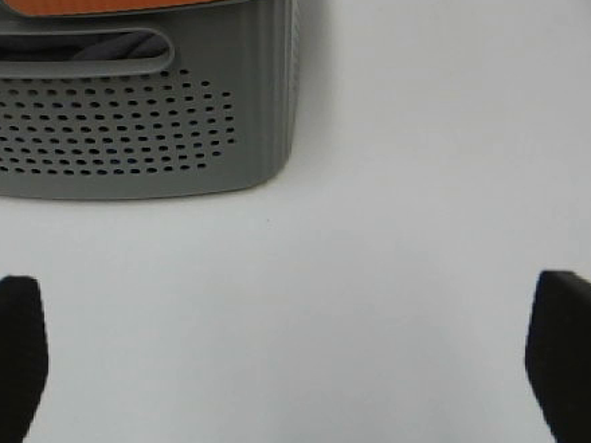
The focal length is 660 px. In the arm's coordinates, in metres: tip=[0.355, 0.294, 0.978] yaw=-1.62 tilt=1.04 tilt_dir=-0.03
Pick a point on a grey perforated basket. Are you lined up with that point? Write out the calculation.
Grey perforated basket: pixel (195, 118)
Going straight down, the gripper lands: below the picture
Gap right in the picture ≈ -0.054 m
Gap up in the picture ≈ 0.201 m
Picture right, in the arm's axes = (cos(yaw), sin(yaw)) = (cos(-1.62), sin(-1.62)) = (-0.049, -0.999)
Picture up, in the arm's axes = (-sin(yaw), cos(yaw)) = (0.999, -0.049)
Move = gap right × picture right + gap up × picture up = -0.054 × (-0.049, -0.999) + 0.201 × (0.999, -0.049) = (0.203, 0.044) m
Target = tip + move = (0.355, 0.294) + (0.203, 0.044) = (0.558, 0.338) m
Distance to move = √(0.203² + 0.044²) = 0.208 m
Lined up (within 0.02 m)? 0.208 ≥ 0.02, so no
